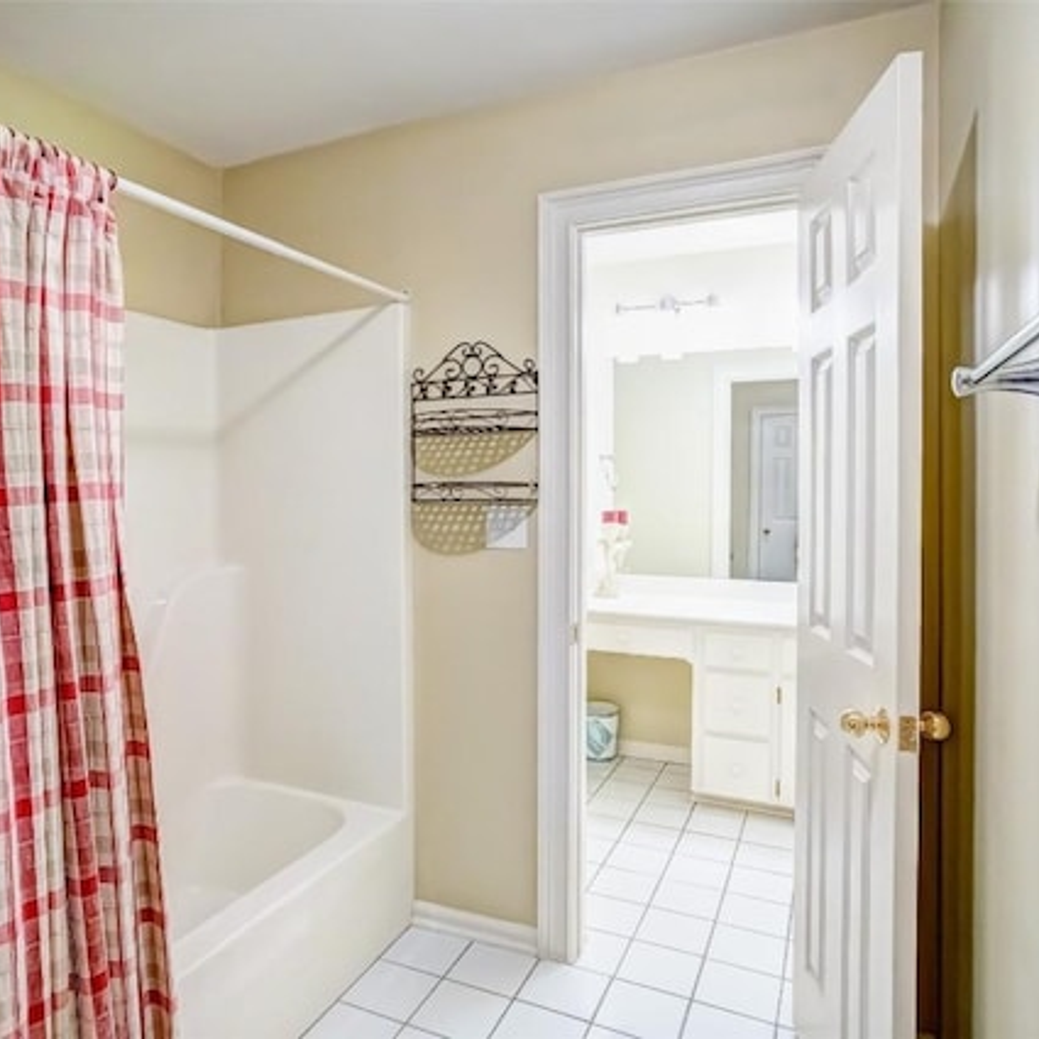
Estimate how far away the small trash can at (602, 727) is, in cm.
380.1
